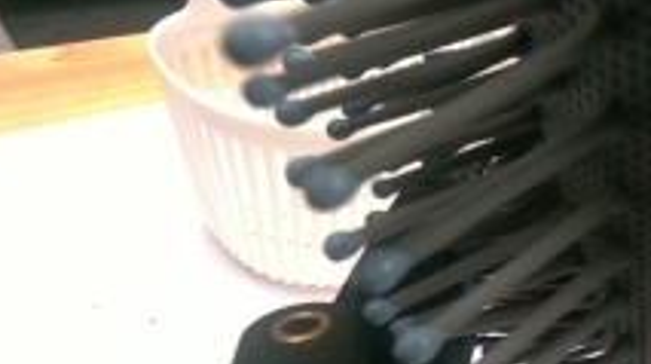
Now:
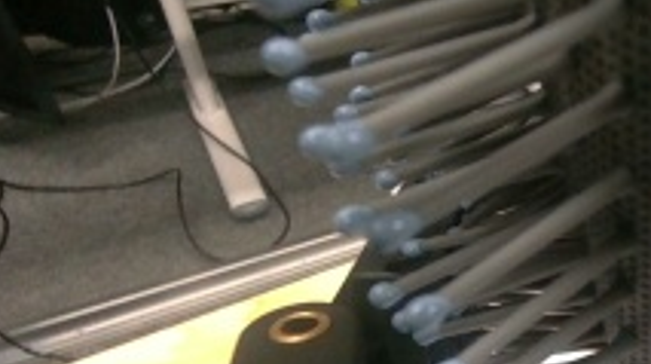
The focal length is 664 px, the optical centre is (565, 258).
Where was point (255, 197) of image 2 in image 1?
hidden
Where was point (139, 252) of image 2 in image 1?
out of view
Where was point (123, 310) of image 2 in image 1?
out of view
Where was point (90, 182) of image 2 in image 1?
out of view
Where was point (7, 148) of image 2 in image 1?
out of view
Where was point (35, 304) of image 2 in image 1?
out of view
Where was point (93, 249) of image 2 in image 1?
out of view
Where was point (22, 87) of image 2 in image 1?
out of view
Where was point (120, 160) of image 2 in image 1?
out of view
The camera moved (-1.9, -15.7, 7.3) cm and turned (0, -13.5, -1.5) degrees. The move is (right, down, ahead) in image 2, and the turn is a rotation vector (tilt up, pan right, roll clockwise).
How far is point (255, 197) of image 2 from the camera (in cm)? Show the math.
In image 1: hidden, so can't triangulate
Depth by eye ≈ 126.4 cm
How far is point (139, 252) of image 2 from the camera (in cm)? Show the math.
In image 1: out of view, so can't triangulate
Depth by eye ≈ 118.3 cm
